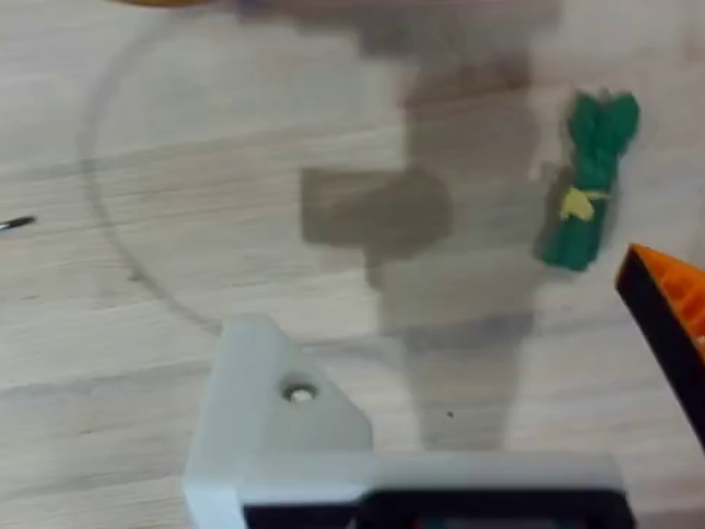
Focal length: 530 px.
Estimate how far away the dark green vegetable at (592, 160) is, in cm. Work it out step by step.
Actual span ≈ 10.3 cm
Edges: (566, 267), (609, 93)
Span in pixels = √((609 − 566)² + (267 − 93)²) = 179 px
Distance = focal length × actual span ÷ span in pixels = 530 × 10.3 ÷ 179 = 30.5 cm
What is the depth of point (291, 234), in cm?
32.9
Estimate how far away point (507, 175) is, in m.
0.32
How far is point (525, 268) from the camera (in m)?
0.33
